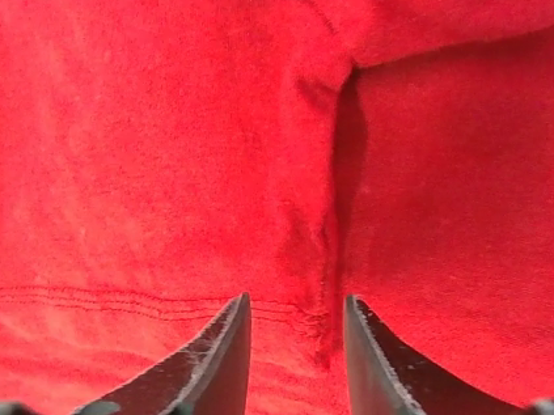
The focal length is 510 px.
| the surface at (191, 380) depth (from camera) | 8.6 cm. |
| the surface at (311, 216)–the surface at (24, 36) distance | 11.6 cm. |
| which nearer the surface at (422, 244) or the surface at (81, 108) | The surface at (422, 244). |
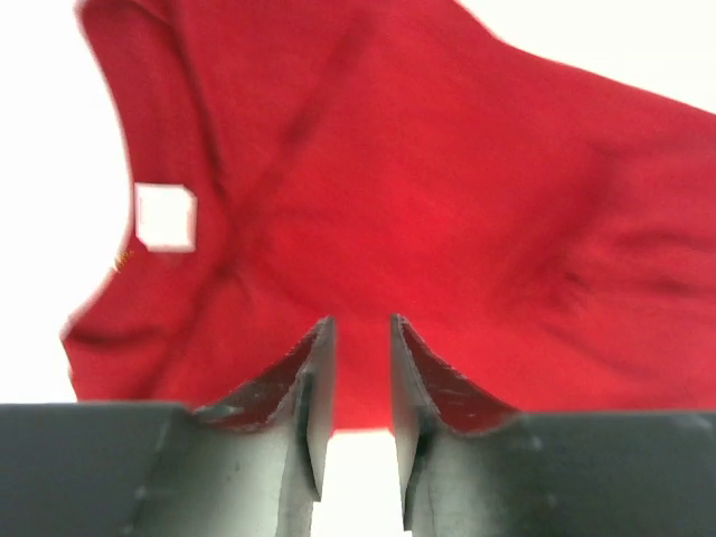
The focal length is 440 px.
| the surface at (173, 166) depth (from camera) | 20.0 cm. |
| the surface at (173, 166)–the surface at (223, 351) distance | 9.4 cm. |
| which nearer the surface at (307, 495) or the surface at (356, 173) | The surface at (307, 495). |
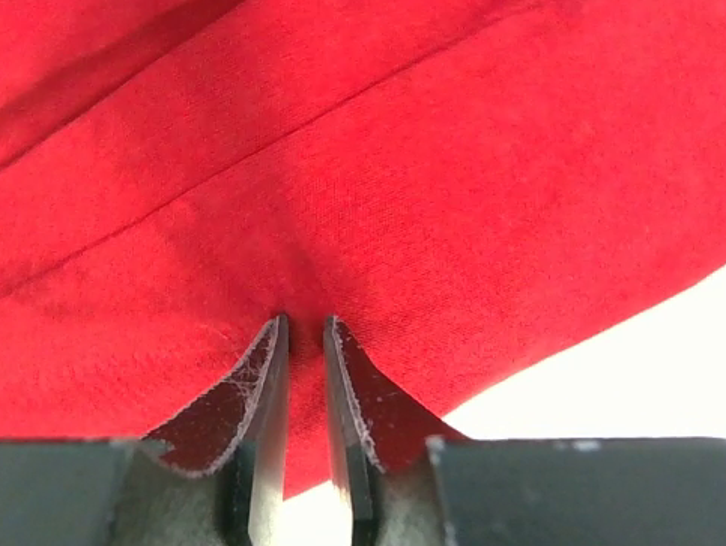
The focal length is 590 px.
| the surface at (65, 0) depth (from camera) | 12.1 cm. |
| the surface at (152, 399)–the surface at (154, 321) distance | 2.0 cm. |
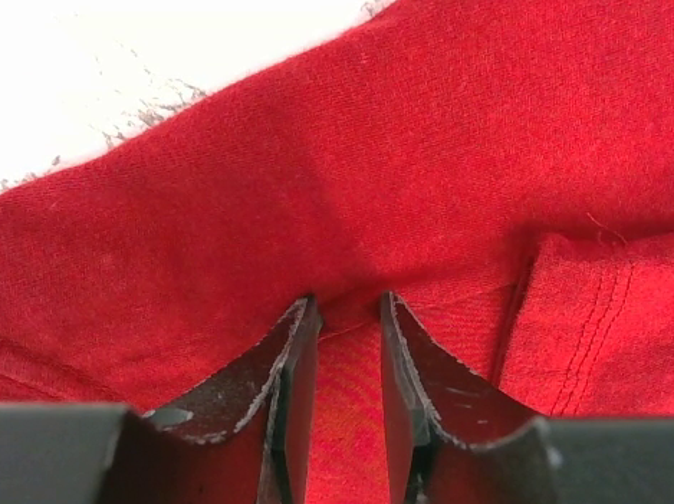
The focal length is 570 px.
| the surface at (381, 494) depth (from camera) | 17.6 cm. |
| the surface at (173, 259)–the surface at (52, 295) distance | 2.9 cm. |
